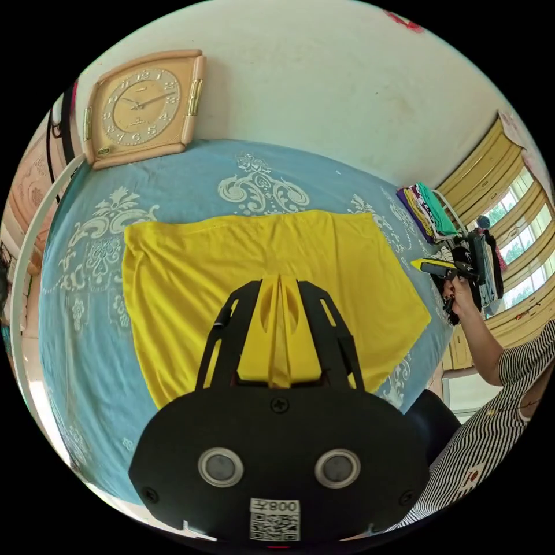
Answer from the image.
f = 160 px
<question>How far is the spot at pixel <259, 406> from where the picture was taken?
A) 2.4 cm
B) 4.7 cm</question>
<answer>B</answer>
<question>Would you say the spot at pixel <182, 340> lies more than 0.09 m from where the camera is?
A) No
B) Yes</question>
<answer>B</answer>
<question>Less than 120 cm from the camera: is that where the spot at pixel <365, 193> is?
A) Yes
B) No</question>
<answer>A</answer>
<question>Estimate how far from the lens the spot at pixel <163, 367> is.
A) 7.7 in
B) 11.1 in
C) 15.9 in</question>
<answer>A</answer>
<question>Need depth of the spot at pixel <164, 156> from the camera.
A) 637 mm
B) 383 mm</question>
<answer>B</answer>
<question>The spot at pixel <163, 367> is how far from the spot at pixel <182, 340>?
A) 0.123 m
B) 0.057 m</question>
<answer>B</answer>
